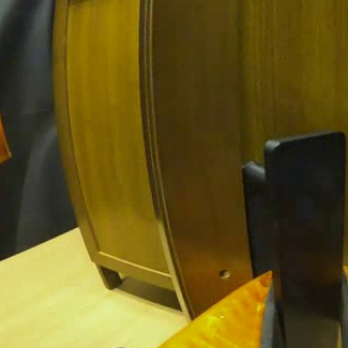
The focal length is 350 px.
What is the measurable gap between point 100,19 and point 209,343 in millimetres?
465

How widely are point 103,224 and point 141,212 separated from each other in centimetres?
10.9

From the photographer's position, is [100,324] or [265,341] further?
[100,324]

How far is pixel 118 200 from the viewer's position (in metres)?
0.526

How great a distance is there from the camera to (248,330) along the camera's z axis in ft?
0.348

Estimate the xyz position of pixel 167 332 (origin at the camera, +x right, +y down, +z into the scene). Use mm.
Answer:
(-37, 308, 540)

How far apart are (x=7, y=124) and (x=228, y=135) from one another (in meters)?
1.329

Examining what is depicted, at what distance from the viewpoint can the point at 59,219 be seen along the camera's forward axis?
143.3 cm

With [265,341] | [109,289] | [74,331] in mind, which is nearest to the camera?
[265,341]

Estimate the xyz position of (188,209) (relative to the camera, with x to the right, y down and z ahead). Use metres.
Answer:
(0.005, 0.016, 0.143)

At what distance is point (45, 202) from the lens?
55.25 inches

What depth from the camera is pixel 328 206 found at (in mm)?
116

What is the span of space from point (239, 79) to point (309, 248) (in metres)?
0.083

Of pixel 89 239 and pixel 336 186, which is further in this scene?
pixel 89 239

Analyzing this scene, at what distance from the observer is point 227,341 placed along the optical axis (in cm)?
10.1

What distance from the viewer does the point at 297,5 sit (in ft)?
0.443

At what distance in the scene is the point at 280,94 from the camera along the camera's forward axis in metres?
0.145

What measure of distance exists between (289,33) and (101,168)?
0.425 meters

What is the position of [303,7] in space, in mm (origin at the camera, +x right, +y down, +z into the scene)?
(57, -90, 136)

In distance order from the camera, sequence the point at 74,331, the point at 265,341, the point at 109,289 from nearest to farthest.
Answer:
the point at 265,341
the point at 74,331
the point at 109,289

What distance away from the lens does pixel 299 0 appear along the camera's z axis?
0.134 metres

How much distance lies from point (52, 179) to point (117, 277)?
760 millimetres
